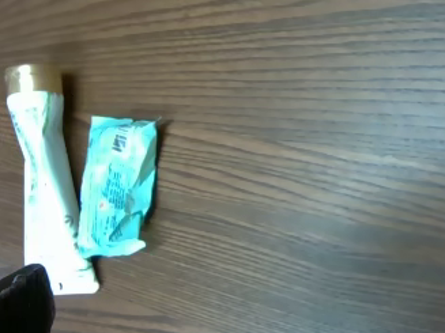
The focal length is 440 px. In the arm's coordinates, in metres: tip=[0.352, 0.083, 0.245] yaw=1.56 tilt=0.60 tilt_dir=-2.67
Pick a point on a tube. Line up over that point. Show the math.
Tube: pixel (44, 192)
Going straight down, the gripper lands at: (360, 204)
Gap right in the picture ≈ -0.269 m
Gap up in the picture ≈ 0.004 m
Picture right, in the arm's axes = (cos(yaw), sin(yaw)) = (cos(1.56), sin(1.56)) = (0.011, 1.000)
Picture up, in the arm's axes = (-sin(yaw), cos(yaw)) = (-1.000, 0.011)
Move = gap right × picture right + gap up × picture up = -0.269 × (0.011, 1.000) + 0.004 × (-1.000, 0.011) = (-0.007, -0.269) m
Goal = tip + move = (0.352, 0.083) + (-0.007, -0.269) = (0.345, -0.186) m
Length of the move = √((-0.007)² + (-0.269)²) = 0.269 m
Lined up to begin with (within 0.02 m)? 0.269 ≥ 0.02, so no
